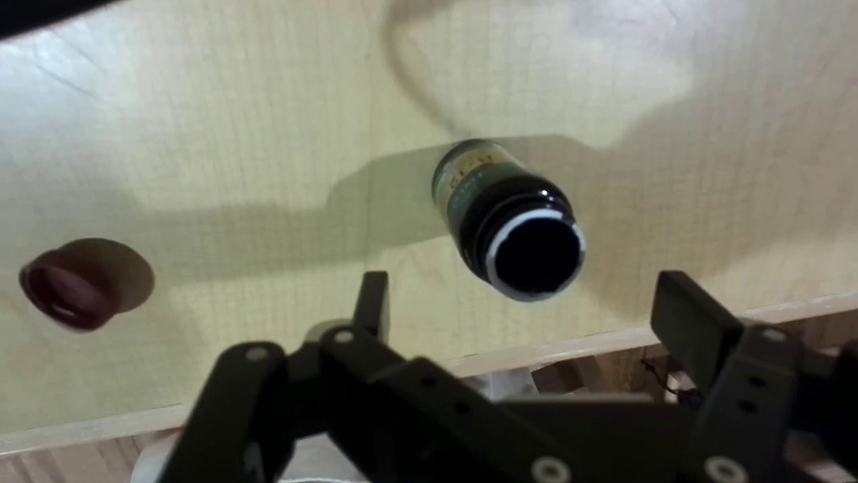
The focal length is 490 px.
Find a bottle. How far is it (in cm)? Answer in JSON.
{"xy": [478, 184], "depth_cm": 20.1}
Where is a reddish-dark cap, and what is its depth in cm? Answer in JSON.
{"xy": [70, 292], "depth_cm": 22.4}
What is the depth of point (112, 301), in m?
0.237
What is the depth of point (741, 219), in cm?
28.8
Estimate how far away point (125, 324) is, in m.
0.253
